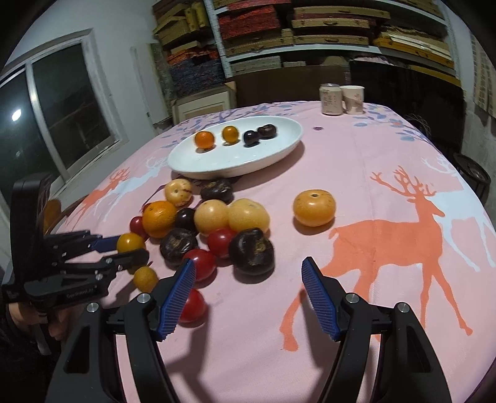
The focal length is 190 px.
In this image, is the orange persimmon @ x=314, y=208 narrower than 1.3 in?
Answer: no
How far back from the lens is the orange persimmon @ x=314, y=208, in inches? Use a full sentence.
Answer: The camera is separated from the orange persimmon @ x=314, y=208 by 6.8 in.
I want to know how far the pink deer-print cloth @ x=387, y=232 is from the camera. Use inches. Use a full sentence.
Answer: The z-distance from the camera to the pink deer-print cloth @ x=387, y=232 is 6.1 in.
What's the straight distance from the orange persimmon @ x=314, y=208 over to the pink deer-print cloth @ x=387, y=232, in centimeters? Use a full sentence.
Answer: Measured point to point, the orange persimmon @ x=314, y=208 and the pink deer-print cloth @ x=387, y=232 are 8.4 cm apart.
